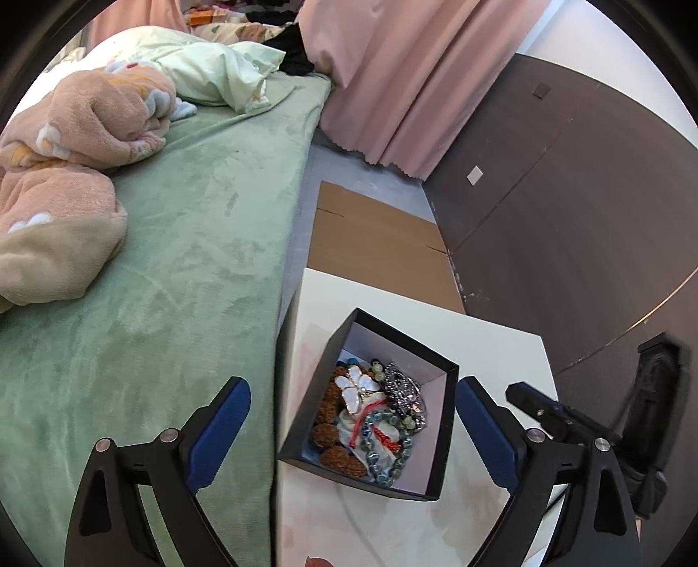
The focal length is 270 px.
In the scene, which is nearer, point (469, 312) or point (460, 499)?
point (460, 499)

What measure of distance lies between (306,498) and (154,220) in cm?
30.3

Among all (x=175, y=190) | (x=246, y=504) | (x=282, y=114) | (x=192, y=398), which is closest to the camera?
(x=246, y=504)

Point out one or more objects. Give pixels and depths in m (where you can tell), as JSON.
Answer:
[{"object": "jewelry", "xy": [375, 415], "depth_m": 0.183}, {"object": "black box", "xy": [441, 436], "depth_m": 0.176}, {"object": "dark chain", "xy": [404, 386]}, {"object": "white flower brooch", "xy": [356, 386], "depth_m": 0.193}, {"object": "bench", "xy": [493, 349], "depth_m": 0.334}]

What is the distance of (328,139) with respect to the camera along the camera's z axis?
4.558ft

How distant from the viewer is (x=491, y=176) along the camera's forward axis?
40.51 inches

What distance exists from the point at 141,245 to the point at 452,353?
361 millimetres

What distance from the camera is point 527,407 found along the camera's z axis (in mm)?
170

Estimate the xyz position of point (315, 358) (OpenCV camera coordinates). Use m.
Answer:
(-0.030, 0.047, 0.225)

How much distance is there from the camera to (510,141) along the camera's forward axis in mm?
915

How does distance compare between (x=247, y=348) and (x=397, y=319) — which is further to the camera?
(x=397, y=319)

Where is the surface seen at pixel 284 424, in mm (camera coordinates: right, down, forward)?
(-51, 92, 186)

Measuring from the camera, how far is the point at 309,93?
67.7 cm

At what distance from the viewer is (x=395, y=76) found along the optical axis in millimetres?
993

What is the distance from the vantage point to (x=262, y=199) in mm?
315

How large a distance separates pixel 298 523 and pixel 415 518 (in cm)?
10.4

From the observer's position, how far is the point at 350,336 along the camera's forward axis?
0.725ft

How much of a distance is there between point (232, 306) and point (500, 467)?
0.22 metres
